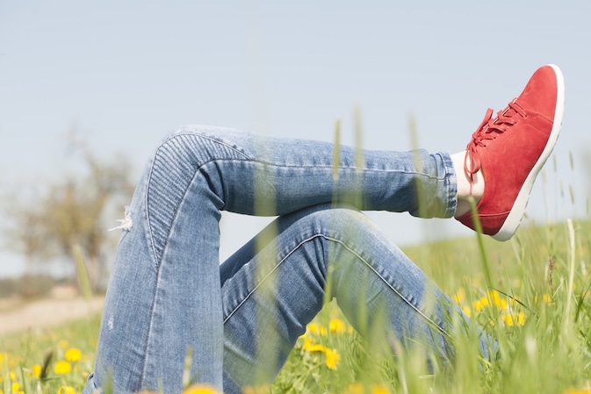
Compute the norm of the vector from the red sneaker @ (515, 151) to point (234, 347). Measure in centimeters. Just the number.
45.1

Compute the norm of the vector from point (266, 265) to the red shoelace @ (488, 134). Measure in centimeters. Just the number.
36.3

Compute the norm of the vector from point (183, 207) to point (177, 343). Measure in centimeters. Just the number.
15.5

distance camera the red sneaker @ (515, 151)
Measure in centimeters. Just the number.
124.4

Distance of the red shoelace @ (488, 134) from the lens? Measure in centimeters. Just the number.
125.8

Estimate the camera's range to point (266, 265). Measure in centimeters. Just the number.
111.7

